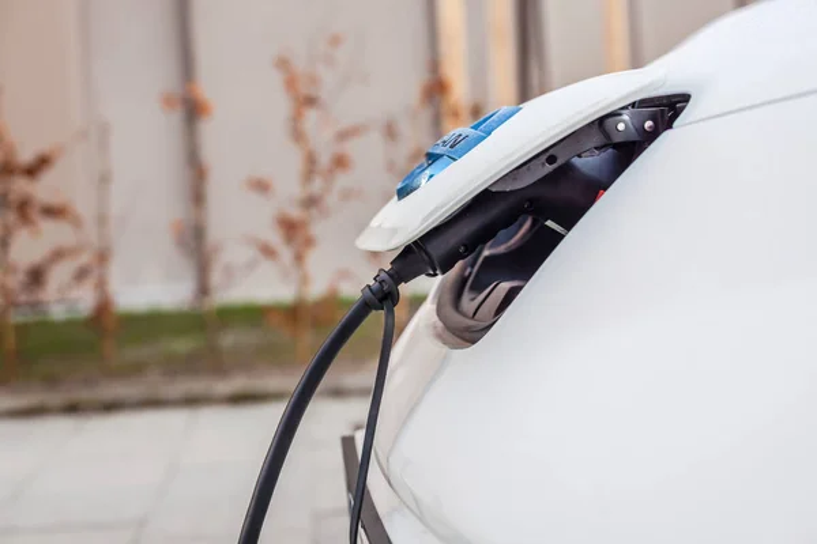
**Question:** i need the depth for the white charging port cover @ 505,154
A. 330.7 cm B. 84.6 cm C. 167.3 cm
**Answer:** B

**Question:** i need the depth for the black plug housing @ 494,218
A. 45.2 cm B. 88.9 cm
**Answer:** B

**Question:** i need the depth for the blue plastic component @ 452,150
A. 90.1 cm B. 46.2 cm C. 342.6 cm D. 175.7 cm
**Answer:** A

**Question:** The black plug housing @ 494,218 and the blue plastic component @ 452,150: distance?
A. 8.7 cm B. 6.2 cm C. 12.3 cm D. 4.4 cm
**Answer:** B

